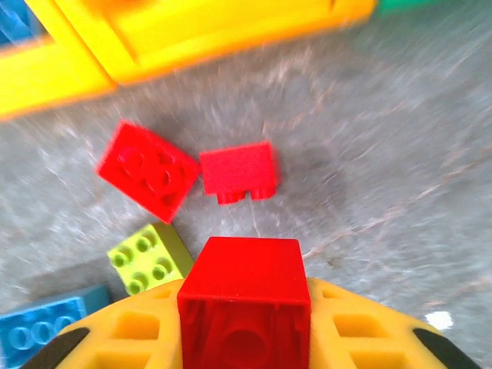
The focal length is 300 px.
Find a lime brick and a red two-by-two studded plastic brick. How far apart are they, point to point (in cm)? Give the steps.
Lime brick: pixel (152, 257), depth ≈ 15.4 cm
Red two-by-two studded plastic brick: pixel (146, 167), depth ≈ 15.1 cm
Gap in the image plane ≈ 4.6 cm
Depth gap = 15.4 - 15.1 = 0.3 cm
Total distance = √(gap in the image plane² + depth gap²) = √(4.6² + 0.3²) = 4.6 cm
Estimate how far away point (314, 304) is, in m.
0.07
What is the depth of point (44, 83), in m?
0.14
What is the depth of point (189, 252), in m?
0.17
